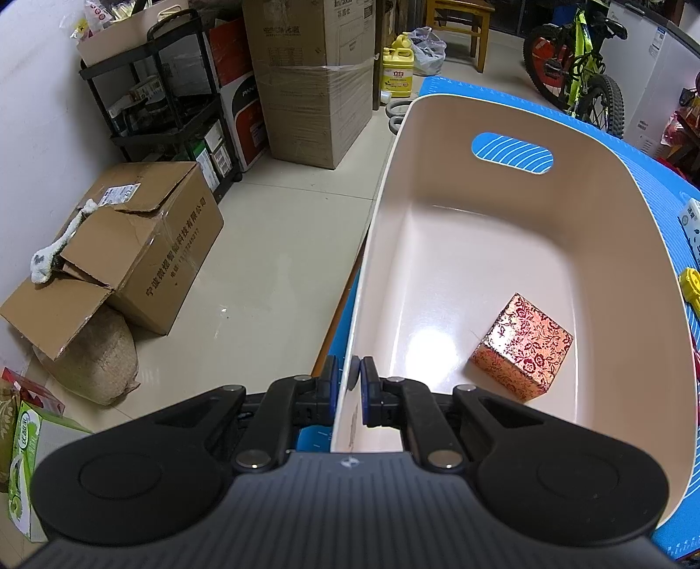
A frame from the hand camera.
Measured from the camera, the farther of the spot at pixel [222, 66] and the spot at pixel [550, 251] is the spot at pixel [222, 66].
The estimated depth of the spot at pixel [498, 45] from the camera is 192 centimeters.
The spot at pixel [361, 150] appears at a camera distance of 109 centimeters.
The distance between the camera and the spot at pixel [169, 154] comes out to 81 centimeters.
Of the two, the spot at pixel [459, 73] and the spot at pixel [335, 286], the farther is the spot at pixel [459, 73].
